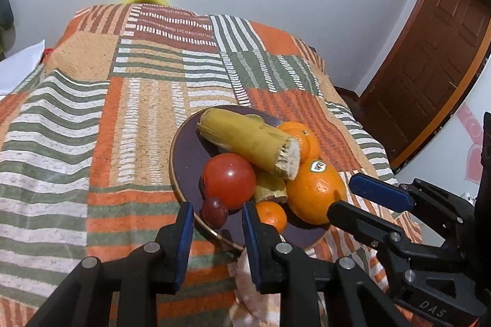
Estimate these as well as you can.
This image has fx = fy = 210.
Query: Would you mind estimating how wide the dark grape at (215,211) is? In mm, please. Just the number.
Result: 24
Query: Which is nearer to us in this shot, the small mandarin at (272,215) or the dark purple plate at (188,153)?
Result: small mandarin
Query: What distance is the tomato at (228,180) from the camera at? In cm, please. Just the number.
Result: 16.6
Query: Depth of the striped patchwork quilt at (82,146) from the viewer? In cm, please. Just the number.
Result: 18.8
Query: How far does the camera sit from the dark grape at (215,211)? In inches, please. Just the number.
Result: 5.9
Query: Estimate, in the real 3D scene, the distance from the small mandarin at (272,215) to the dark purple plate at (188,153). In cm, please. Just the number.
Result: 9.8
